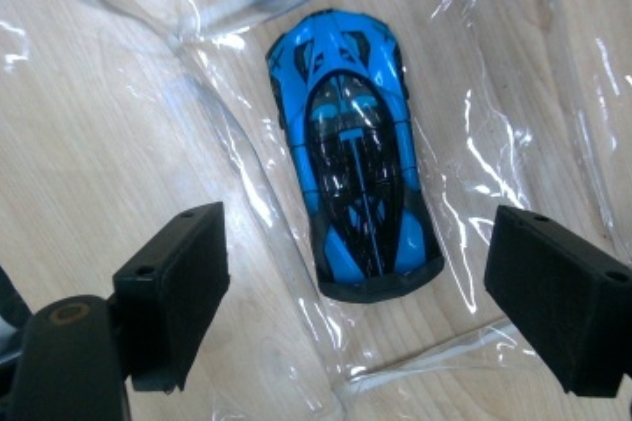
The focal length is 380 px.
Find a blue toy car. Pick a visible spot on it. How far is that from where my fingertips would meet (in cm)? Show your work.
Where the fingertips would meet: at (349, 232), depth ≈ 11.2 cm
Blue toy car: at (334, 60), depth ≈ 18.8 cm
Forward = object depth - fingertip depth = 18.8 - 11.2 = 7.6 cm
Right of the fingertips ≈ -0.1 cm
Down from the fingertips ≈ -8.0 cm
Straight-line distance = √(forward² + right² + down²) = √(7.6² + (-0.1)² + (-8.0)²) = 11.0 cm
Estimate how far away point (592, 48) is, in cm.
21.2
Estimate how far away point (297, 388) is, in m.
0.26
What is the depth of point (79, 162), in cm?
22.0
